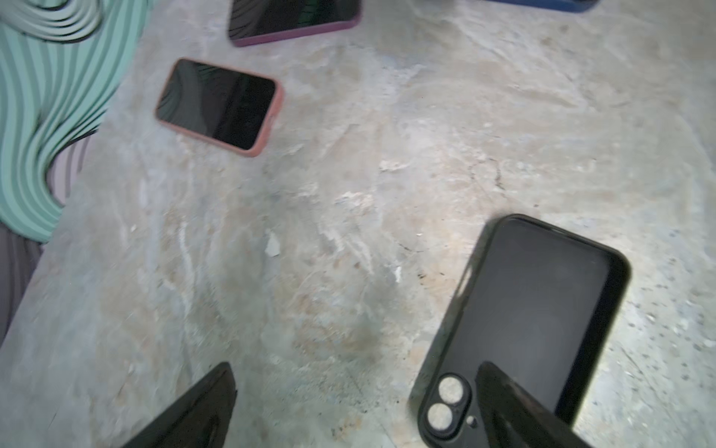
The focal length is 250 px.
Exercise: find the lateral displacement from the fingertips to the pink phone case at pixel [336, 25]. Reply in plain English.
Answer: The TCP must translate sideways to align with the pink phone case at pixel [336, 25], by 0.011 m left.
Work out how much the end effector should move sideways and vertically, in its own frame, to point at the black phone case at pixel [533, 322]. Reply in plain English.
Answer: The sideways and vertical offset from the gripper's axis to the black phone case at pixel [533, 322] is 0.116 m right and 0.032 m down.
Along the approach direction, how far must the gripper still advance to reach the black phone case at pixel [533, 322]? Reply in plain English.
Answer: The approach-axis offset between the TCP and the black phone case at pixel [533, 322] is 0.055 m.
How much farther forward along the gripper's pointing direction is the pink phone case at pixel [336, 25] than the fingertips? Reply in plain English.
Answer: The forward offset of the pink phone case at pixel [336, 25] from the gripper's fingertips along the gripper's pointing direction is 0.227 m.
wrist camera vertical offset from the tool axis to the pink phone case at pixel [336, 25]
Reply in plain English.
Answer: The up/down move of the end effector in its own frame that lines it up with the pink phone case at pixel [336, 25] is 0.142 m up.
